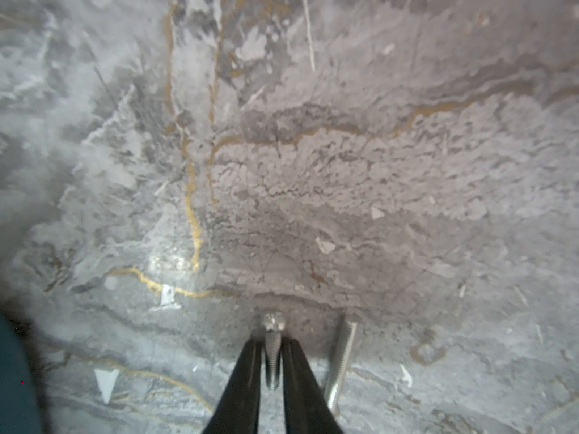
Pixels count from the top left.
**From what the wrist cam shows, up or down to be dead-on the screw @ (272, 321)? Return JSON.**
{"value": "up"}

**How far does the screw @ (272, 321) sit to either side of the jaws? Report lengths in centimeters. Return JSON. Use signs: + is right.**
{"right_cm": -0.2}

